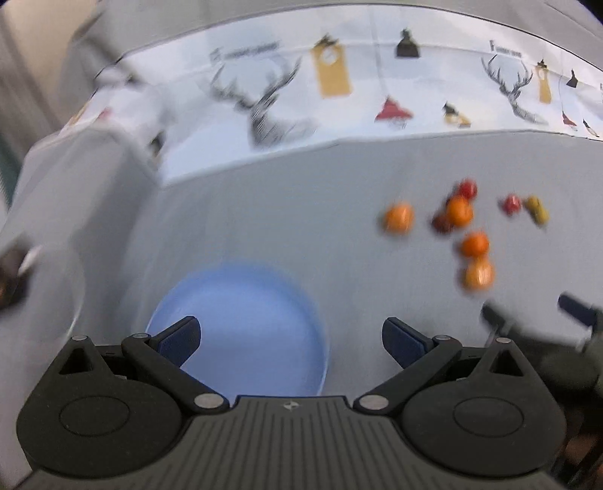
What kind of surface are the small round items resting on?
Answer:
They are resting on a plain grey surface.
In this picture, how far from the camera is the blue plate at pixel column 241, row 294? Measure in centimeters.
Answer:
32.4
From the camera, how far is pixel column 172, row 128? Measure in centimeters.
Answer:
47.2
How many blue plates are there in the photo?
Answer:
There is one blue plate.
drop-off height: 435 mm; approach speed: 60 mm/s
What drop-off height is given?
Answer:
The drop-off height given is 435 mm.
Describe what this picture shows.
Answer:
A black robot gripper is held over a grey surface with a round blue plate, several small round orange, red and greenish items, and a white cloth printed with deer heads behind them.
